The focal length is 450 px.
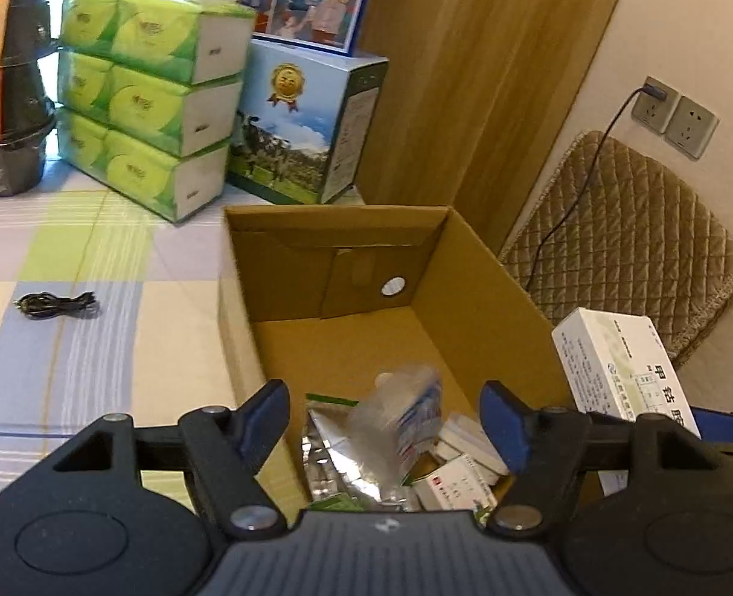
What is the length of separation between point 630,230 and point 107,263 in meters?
0.759

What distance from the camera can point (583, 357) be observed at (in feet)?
0.674

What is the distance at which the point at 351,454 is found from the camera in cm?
30.0

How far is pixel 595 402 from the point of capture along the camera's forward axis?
193 millimetres

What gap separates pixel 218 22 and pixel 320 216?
23.1 cm

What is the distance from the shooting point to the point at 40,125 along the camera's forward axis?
421mm

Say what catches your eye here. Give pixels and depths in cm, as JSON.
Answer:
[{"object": "checked tabletop", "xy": [64, 353], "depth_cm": 33.0}]

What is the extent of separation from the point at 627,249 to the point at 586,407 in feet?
1.914

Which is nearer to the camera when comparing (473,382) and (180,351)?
(180,351)

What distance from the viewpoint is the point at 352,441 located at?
307mm

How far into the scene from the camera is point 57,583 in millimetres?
40

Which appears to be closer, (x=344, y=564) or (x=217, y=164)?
(x=344, y=564)

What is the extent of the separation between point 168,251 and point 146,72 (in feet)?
0.652

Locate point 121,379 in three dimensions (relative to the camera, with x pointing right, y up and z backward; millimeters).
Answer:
(-206, -70, -335)

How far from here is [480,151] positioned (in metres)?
0.811

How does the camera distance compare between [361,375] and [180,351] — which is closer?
[180,351]

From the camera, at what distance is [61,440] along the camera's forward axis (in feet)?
0.905

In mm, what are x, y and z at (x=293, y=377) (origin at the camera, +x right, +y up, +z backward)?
(-64, -70, -387)
